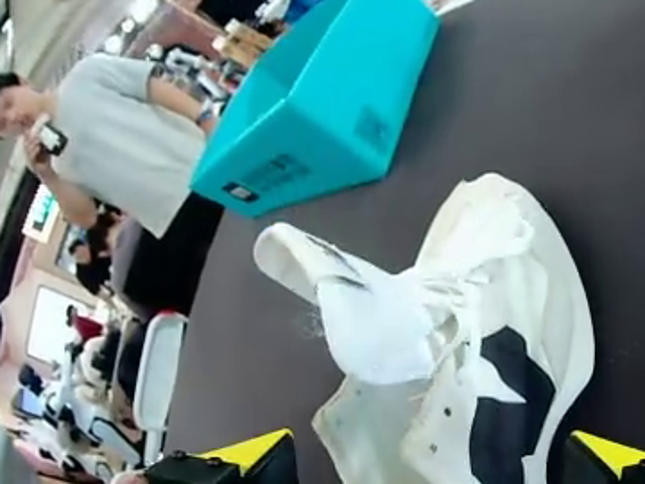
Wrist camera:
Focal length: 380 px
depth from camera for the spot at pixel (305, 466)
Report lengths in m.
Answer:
0.331 metres
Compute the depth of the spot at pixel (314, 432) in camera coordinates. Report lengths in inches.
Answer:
13.4 inches
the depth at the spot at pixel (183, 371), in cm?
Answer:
75.1 centimetres
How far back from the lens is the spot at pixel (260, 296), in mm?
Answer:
544 millimetres
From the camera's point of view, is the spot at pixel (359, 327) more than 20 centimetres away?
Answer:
no
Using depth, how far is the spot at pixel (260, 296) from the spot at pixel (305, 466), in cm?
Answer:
26.4 centimetres
